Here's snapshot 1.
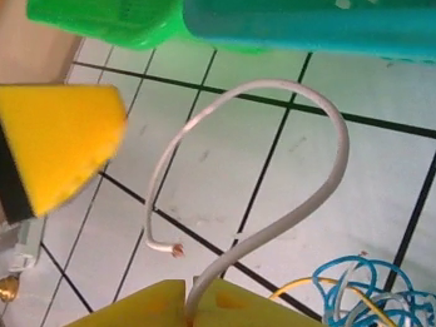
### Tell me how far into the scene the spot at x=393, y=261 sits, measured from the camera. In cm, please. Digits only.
23

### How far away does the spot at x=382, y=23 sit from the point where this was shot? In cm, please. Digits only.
14

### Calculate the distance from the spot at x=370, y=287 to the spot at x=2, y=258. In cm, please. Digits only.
44

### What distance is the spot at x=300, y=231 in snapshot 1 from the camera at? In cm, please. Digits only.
27

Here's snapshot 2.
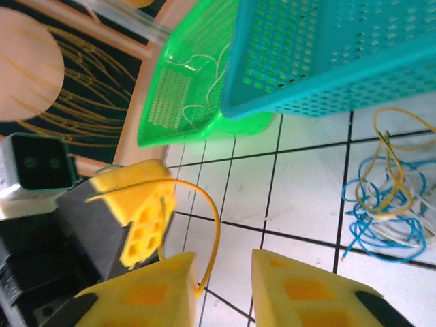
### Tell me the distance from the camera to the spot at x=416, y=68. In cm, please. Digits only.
16

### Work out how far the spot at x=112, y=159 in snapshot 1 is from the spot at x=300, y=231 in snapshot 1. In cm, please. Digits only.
24

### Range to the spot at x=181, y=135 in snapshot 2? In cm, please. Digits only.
37

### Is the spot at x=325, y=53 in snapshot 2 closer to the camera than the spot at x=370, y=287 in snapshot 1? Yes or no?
No

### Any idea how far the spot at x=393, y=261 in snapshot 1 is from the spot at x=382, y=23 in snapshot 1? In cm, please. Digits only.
13

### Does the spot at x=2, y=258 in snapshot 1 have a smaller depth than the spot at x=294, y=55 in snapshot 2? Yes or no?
No

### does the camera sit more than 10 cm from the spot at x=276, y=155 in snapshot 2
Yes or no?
Yes

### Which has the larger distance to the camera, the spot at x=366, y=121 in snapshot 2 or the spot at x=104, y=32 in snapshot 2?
spot at x=104, y=32 in snapshot 2

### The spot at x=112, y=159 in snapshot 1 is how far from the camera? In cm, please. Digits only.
46

